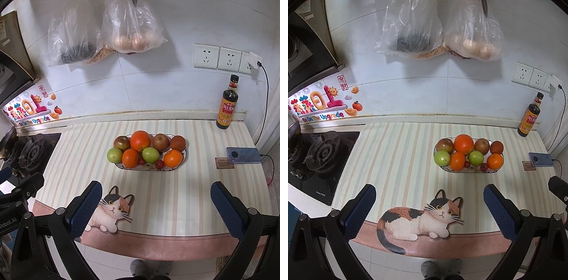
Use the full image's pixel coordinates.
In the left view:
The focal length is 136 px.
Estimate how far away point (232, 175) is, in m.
0.42
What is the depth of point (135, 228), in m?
0.35
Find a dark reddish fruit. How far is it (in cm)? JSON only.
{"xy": [178, 142], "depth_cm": 45.0}
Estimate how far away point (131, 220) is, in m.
0.37
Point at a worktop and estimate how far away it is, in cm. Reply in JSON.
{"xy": [178, 202], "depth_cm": 38.9}
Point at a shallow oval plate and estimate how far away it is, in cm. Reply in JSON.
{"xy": [180, 163], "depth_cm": 43.0}
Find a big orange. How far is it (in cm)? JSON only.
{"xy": [140, 141], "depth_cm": 46.0}
